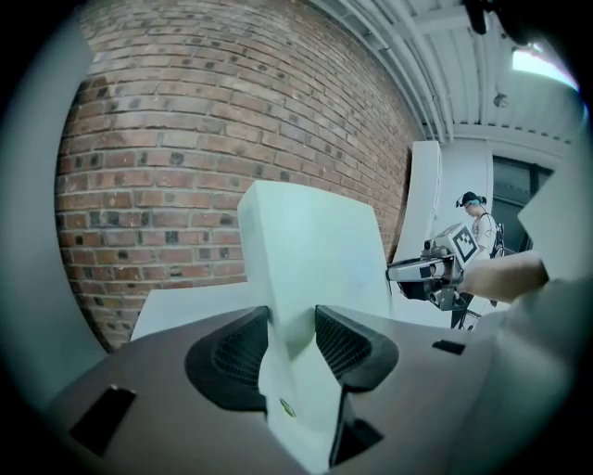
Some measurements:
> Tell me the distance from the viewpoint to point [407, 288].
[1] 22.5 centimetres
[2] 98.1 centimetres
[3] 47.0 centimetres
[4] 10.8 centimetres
1
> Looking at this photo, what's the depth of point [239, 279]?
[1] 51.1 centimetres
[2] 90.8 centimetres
1
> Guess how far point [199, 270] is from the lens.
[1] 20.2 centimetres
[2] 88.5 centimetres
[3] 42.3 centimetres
3
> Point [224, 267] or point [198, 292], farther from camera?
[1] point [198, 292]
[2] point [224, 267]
2
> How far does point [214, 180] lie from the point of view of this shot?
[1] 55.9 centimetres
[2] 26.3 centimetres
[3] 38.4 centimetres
3
